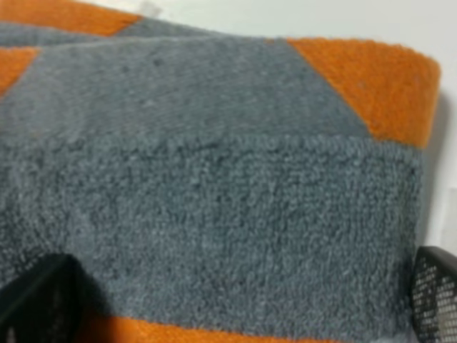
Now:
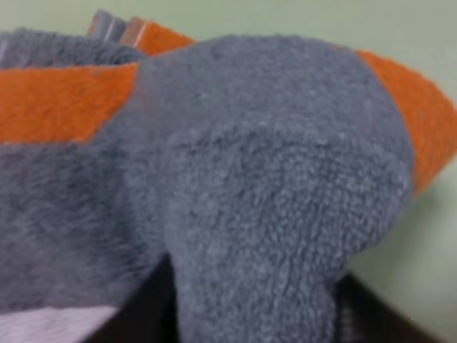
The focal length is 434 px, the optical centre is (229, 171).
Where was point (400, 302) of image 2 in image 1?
out of view
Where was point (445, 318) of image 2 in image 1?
out of view
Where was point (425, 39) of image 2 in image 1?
out of view
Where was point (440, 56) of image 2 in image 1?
out of view
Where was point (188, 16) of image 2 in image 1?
out of view
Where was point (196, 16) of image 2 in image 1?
out of view
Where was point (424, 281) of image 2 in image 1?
out of view
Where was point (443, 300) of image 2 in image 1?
out of view
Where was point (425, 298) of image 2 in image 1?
out of view
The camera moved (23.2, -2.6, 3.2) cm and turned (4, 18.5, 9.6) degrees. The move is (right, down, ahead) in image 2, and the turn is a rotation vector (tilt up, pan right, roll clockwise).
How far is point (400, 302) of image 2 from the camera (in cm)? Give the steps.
In image 1: out of view, so can't triangulate
Estimated depth ≈ 16.6 cm
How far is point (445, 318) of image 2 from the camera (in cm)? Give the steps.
In image 1: out of view, so can't triangulate
Estimated depth ≈ 16.8 cm
